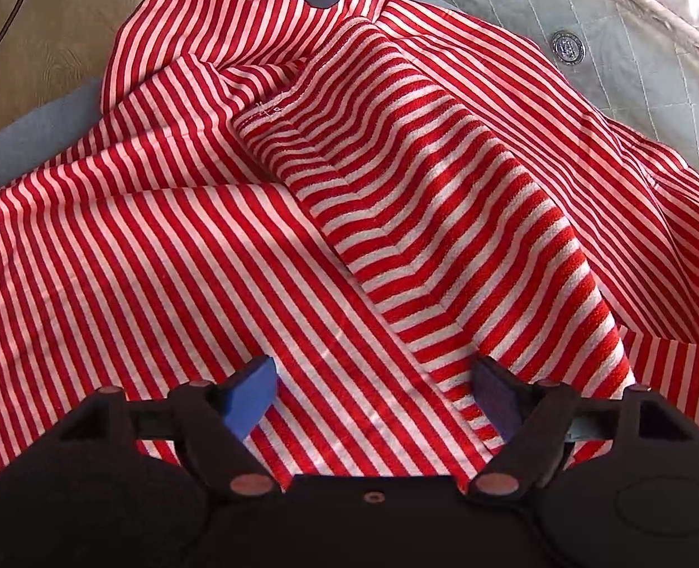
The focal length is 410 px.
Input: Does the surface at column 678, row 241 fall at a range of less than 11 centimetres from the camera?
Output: no
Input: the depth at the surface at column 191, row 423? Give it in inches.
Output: 2.9
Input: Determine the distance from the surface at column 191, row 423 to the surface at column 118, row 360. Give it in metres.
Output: 0.110
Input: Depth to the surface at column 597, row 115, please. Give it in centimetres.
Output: 22.4
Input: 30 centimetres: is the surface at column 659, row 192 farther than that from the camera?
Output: no
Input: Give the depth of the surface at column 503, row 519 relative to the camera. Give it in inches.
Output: 1.9
